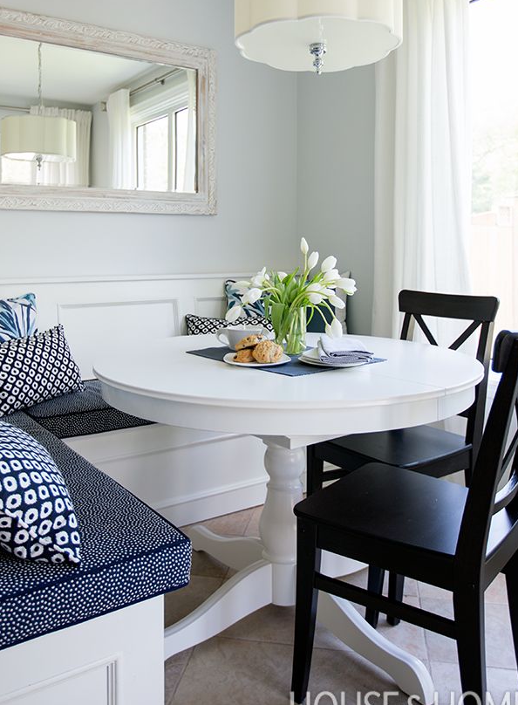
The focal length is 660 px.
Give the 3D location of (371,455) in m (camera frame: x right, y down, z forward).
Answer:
(0.34, 0.32, 2.05)

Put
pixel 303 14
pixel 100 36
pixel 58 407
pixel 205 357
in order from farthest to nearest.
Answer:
pixel 100 36
pixel 58 407
pixel 205 357
pixel 303 14

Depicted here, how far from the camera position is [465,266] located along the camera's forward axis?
282 cm

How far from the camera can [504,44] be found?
2.76 m

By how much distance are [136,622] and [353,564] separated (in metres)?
1.16

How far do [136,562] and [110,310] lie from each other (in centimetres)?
200

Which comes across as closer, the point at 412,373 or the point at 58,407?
the point at 412,373

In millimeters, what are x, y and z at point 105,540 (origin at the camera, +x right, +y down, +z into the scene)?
(-308, 374, 1323)

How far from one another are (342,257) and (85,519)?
2516mm

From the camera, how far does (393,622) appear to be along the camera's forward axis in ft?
6.79

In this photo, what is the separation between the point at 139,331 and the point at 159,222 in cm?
59

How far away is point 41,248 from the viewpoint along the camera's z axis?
3.00 m

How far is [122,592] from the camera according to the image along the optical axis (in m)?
1.24

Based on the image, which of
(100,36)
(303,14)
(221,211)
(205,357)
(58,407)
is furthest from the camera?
(221,211)

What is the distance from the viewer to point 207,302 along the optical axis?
348cm

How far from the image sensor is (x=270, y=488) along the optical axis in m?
2.08

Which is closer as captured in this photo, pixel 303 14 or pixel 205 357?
pixel 303 14

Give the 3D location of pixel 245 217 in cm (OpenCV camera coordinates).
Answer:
(-8, -76, 369)

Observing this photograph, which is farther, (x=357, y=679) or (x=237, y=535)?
(x=237, y=535)

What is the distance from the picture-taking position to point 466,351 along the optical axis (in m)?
2.85

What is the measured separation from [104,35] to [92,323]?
4.48 ft

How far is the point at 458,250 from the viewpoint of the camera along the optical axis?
2.84m

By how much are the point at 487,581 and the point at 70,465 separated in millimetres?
1062
